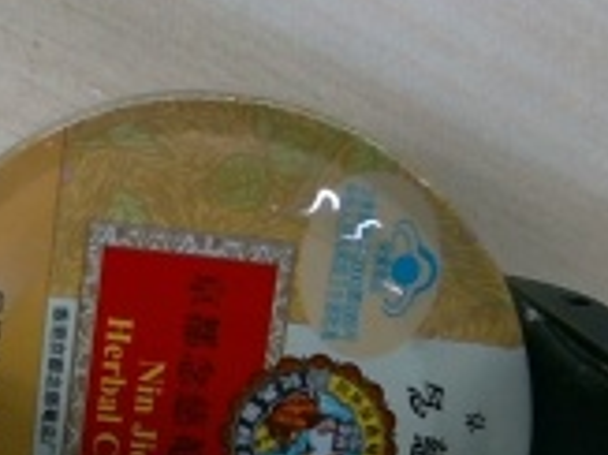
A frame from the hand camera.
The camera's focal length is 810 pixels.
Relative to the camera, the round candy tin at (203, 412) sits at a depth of 0.07 meters.
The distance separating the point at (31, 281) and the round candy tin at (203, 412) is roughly 0.02 meters.
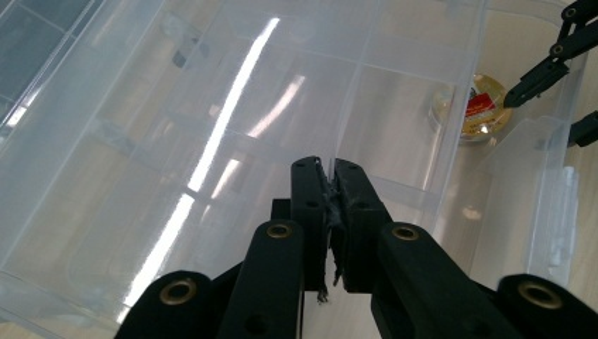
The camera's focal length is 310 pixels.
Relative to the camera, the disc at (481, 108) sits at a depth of 0.29 meters.
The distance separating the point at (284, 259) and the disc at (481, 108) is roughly 0.29 meters.
